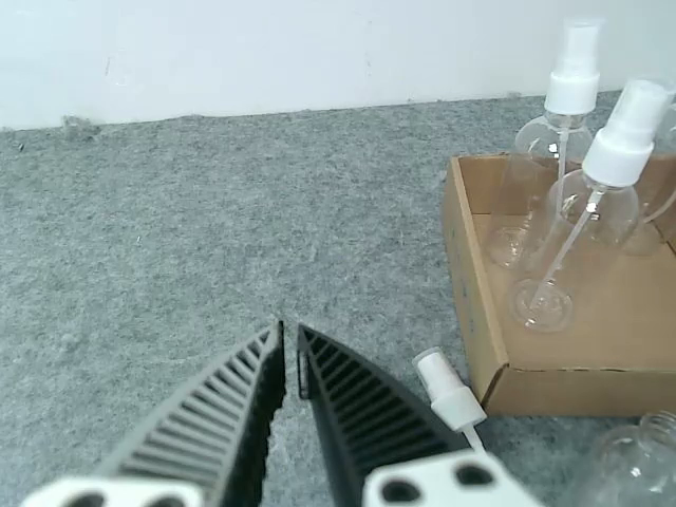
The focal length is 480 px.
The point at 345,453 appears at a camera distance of 8.6 cm.
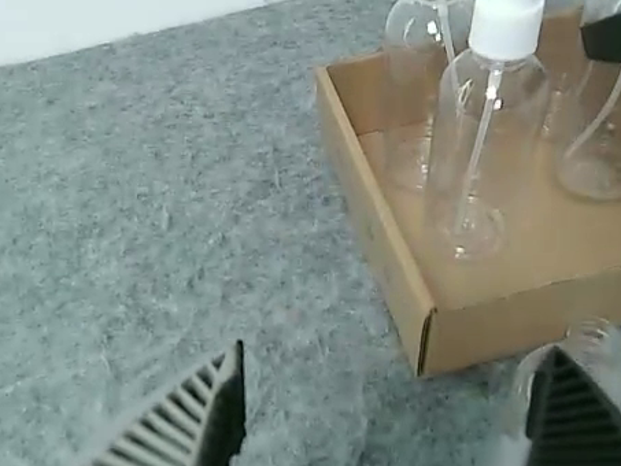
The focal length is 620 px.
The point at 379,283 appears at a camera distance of 30.1 cm.
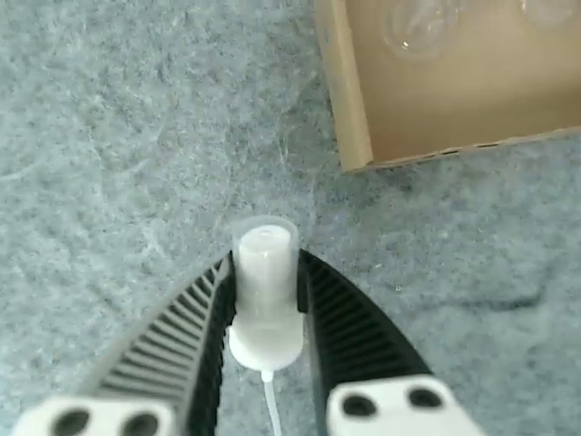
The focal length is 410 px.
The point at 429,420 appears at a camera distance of 7.1 cm.
